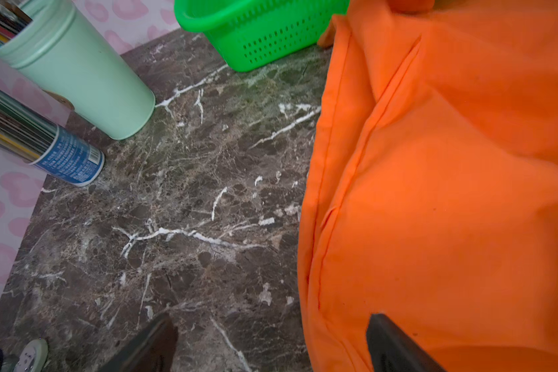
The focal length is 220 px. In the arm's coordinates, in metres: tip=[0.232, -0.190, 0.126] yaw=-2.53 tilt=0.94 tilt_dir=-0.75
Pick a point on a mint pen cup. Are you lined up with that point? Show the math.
Mint pen cup: at (60, 53)
Going straight down, the gripper lands at: (305, 317)
Error right in the image ≈ -0.261 m
Error up in the image ≈ 0.266 m
Image right, in the arm's axes = (cos(yaw), sin(yaw)) = (cos(-2.53), sin(-2.53)) = (-0.819, -0.574)
Image up, in the arm's axes = (-sin(yaw), cos(yaw)) = (0.574, -0.819)
Move = error right × image right + error up × image up = -0.261 × (-0.819, -0.574) + 0.266 × (0.574, -0.819) = (0.366, -0.068) m
Target = tip + move = (0.232, -0.190) + (0.366, -0.068) = (0.598, -0.258) m
Length of the move = √(0.366² + (-0.068)²) = 0.372 m
Lined up (within 0.02 m)? 0.372 ≥ 0.02, so no
